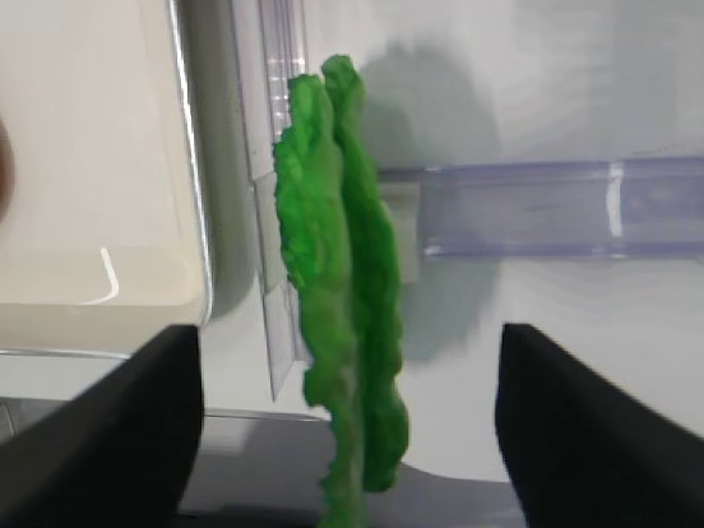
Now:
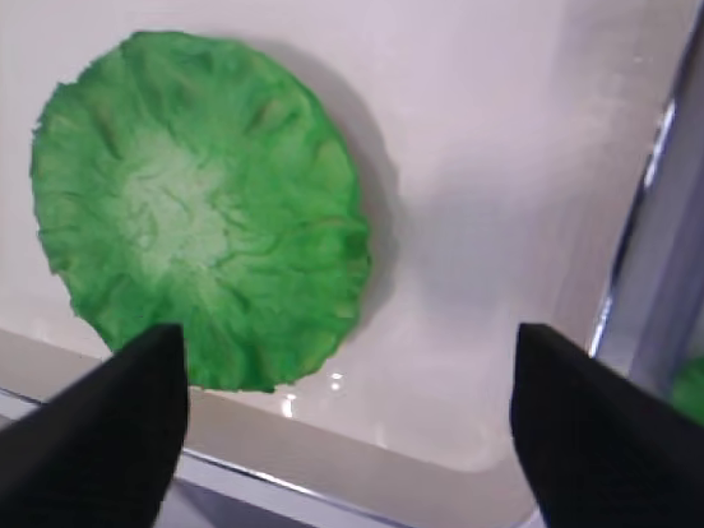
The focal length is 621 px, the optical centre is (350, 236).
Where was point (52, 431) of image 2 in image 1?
on the gripper
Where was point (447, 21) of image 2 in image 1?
out of view
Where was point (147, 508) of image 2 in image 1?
on the gripper
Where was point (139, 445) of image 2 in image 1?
on the gripper
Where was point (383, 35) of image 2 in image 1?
out of view
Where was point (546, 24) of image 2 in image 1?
out of view
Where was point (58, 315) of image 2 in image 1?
out of view
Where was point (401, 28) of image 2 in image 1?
out of view
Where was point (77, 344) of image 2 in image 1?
out of view
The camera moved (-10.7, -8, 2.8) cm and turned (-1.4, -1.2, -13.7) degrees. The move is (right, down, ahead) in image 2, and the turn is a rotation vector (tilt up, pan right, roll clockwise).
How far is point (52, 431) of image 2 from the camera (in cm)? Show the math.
Match in image 1: it moves with the camera, so can't triangulate
Depth by eye ≈ 8.0 cm
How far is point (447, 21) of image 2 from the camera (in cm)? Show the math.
Match in image 1: out of view, so can't triangulate
Depth by eye ≈ 18.7 cm
